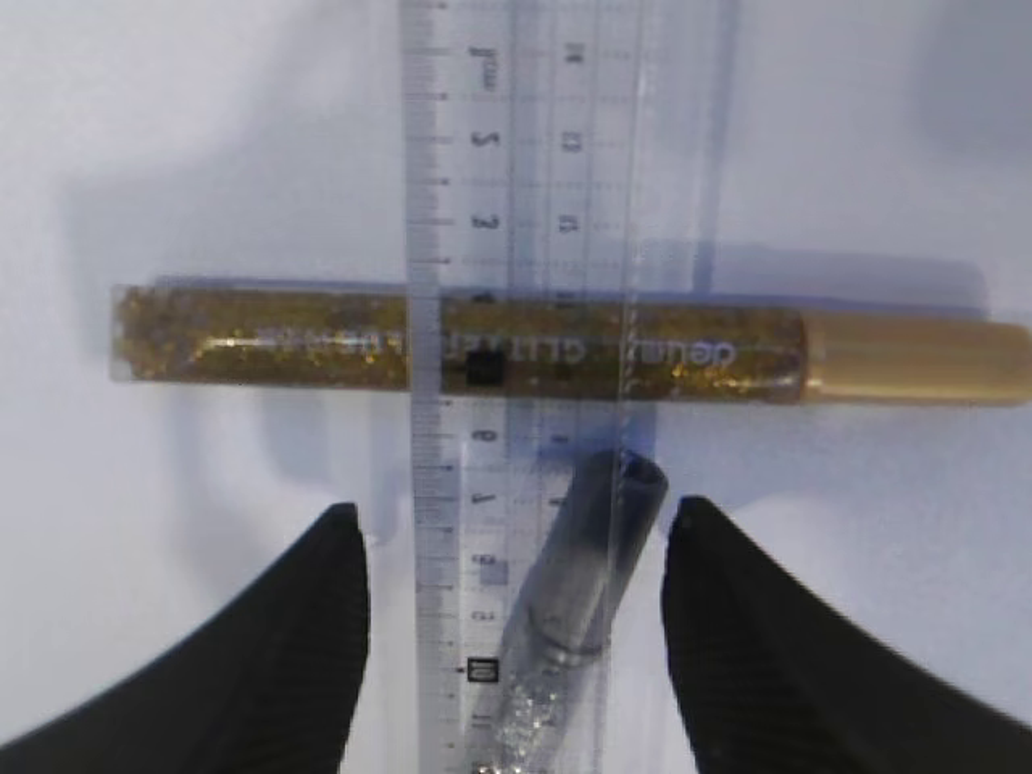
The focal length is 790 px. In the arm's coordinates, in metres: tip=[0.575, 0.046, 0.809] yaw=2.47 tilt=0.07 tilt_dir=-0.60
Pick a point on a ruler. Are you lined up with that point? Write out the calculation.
Ruler: pixel (532, 242)
Spot straight below the gripper: (512, 523)
Error right in the picture ≈ 0.003 m
Error up in the picture ≈ 0.045 m
Picture right, in the arm's axes = (cos(yaw), sin(yaw)) = (cos(2.47), sin(2.47)) = (-0.783, 0.622)
Picture up, in the arm's axes = (-sin(yaw), cos(yaw)) = (-0.622, -0.783)
Move = error right * picture right + error up * picture up = 0.003 * (-0.783, 0.622) + 0.045 * (-0.622, -0.783) = (-0.030, -0.033) m
Target = tip + move = (0.575, 0.046) + (-0.030, -0.033) = (0.545, 0.013) m
Length of the move = sqrt((-0.030)^2 + (-0.033)^2) = 0.045 m
Lined up (within 0.02 m)? 0.045 >= 0.02, so no
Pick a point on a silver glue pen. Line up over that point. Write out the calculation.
Silver glue pen: pixel (573, 605)
Spot straight below the gripper: (512, 523)
Error right in the picture ≈ 0.011 m
Error up in the picture ≈ -0.013 m
Picture right, in the arm's axes = (cos(yaw), sin(yaw)) = (cos(2.47), sin(2.47)) = (-0.783, 0.622)
Picture up, in the arm's axes = (-sin(yaw), cos(yaw)) = (-0.622, -0.783)
Move = error right * picture right + error up * picture up = 0.011 * (-0.783, 0.622) + (-0.013) * (-0.622, -0.783) = (-0.001, 0.017) m
Target = tip + move = (0.575, 0.046) + (-0.001, 0.017) = (0.574, 0.063) m
Length of the move = sqrt((-0.001)^2 + 0.017^2) = 0.017 m
Lined up before moving (within 0.02 m)? 0.017 < 0.02, so yes
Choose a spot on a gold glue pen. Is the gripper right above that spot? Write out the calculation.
Gold glue pen: pixel (486, 342)
Spot straight below the gripper: (512, 523)
Error right in the picture ≈ -0.004 m
Error up in the picture ≈ 0.030 m
Picture right, in the arm's axes = (cos(yaw), sin(yaw)) = (cos(2.47), sin(2.47)) = (-0.783, 0.622)
Picture up, in the arm's axes = (-sin(yaw), cos(yaw)) = (-0.622, -0.783)
Move = error right * picture right + error up * picture up = -0.004 * (-0.783, 0.622) + 0.030 * (-0.622, -0.783) = (-0.016, -0.026) m
Target = tip + move = (0.575, 0.046) + (-0.016, -0.026) = (0.559, 0.020) m
Length of the move = sqrt((-0.016)^2 + (-0.026)^2) = 0.031 m
Lined up (within 0.02 m)? 0.031 >= 0.02, so no
